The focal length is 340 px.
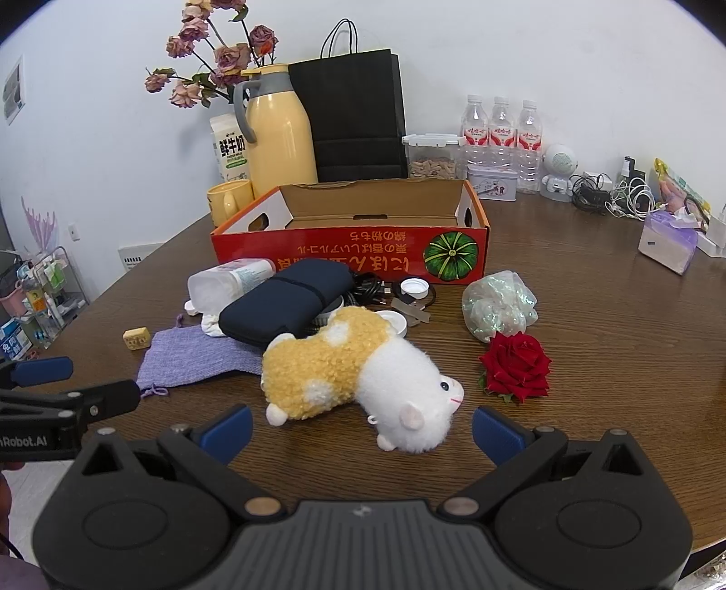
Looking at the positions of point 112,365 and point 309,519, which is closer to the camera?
point 309,519

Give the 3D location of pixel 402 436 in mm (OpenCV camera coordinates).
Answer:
(23, 65, 195)

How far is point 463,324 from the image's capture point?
0.316 metres

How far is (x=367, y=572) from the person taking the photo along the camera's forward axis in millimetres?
40

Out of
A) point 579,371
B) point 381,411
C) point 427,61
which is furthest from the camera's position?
point 427,61

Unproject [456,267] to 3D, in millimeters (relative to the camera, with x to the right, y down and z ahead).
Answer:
(102, -66, 356)

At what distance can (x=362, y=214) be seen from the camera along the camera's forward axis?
572 millimetres

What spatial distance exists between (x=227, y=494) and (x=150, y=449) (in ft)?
0.111

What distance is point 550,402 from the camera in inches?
9.07

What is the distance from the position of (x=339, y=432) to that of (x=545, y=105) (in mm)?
813

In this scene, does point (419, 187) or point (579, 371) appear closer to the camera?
point (579, 371)

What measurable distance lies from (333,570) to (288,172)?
66.7cm

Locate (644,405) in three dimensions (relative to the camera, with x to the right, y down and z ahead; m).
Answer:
(0.240, 0.066, 0.208)

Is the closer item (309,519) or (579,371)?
(309,519)

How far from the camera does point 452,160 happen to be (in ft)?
2.006

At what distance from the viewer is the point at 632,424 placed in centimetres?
19.7

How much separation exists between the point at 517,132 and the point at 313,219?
496mm

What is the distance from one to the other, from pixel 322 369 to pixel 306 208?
1.440 ft

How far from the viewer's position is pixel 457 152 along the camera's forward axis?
0.602m

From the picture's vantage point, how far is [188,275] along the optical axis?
467mm

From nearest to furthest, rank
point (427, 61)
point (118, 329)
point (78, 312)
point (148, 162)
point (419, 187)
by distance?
point (118, 329) < point (419, 187) < point (427, 61) < point (148, 162) < point (78, 312)

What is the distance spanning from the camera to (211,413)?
25.2cm

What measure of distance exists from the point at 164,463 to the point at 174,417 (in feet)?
0.687
